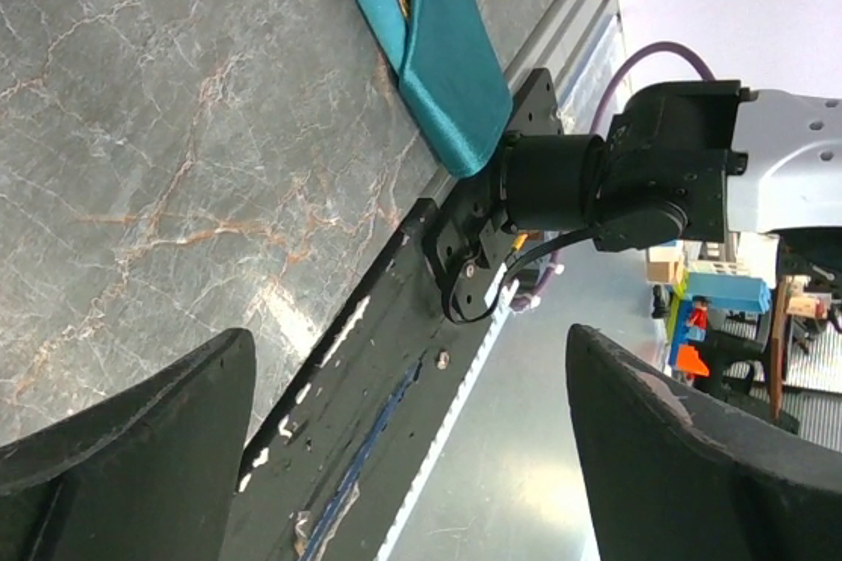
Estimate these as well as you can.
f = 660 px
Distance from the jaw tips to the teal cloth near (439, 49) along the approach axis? 22.2 centimetres
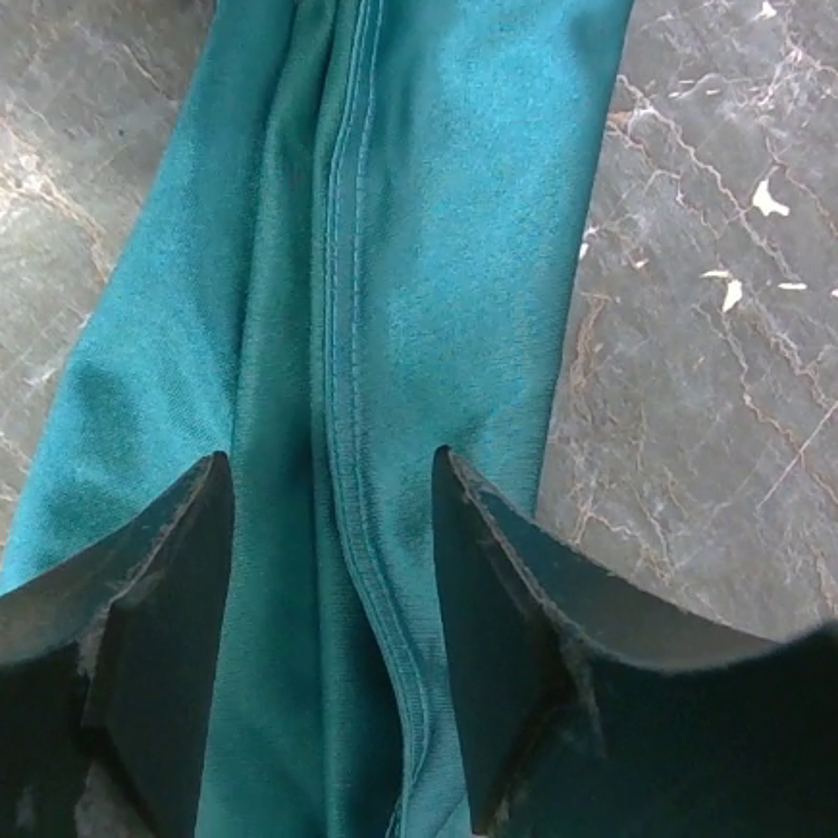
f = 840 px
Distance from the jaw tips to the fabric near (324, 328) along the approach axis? 3.8 centimetres
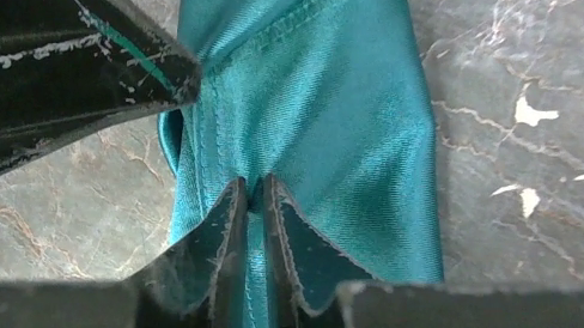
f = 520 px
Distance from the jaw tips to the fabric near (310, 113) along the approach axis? 1.8 centimetres
